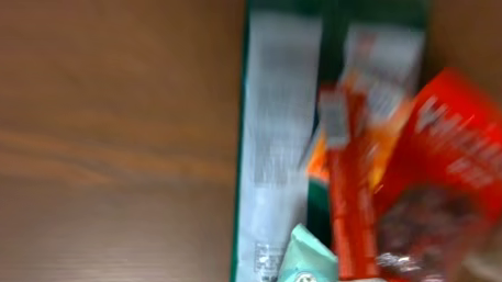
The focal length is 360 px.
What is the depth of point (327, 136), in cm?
22.3
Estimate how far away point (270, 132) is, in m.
0.256
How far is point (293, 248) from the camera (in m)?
0.234
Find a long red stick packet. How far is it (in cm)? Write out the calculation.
Position in the image: (342, 104)
Edges: (330, 212), (372, 208)
Size in pixels = √((372 − 330)² + (212 − 208)²) = 42 px
True size ≈ 2.7 cm
Depth = focal length × true size ÷ size in pixels = 360 × 2.7 ÷ 42 = 23.1 cm
